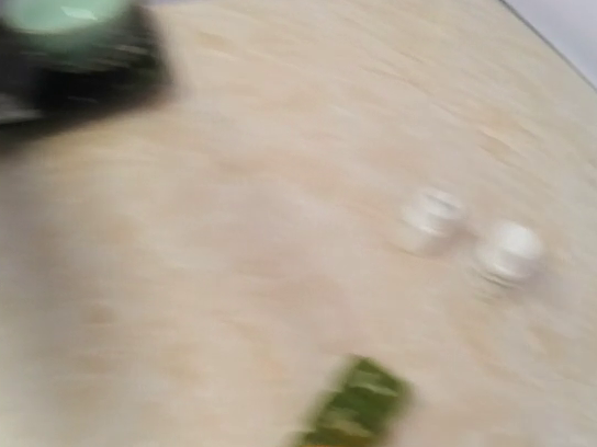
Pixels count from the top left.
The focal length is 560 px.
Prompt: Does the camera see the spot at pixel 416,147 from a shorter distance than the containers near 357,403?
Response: No

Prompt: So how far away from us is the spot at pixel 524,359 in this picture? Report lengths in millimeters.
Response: That's 371 millimeters.

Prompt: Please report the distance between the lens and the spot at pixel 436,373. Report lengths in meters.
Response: Estimated at 0.360 meters.

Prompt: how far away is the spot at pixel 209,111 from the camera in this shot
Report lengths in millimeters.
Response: The spot at pixel 209,111 sits about 506 millimeters away.

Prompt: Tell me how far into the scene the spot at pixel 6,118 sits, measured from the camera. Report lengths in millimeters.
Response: Roughly 461 millimeters from the viewpoint.

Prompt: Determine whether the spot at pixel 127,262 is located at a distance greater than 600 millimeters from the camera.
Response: No

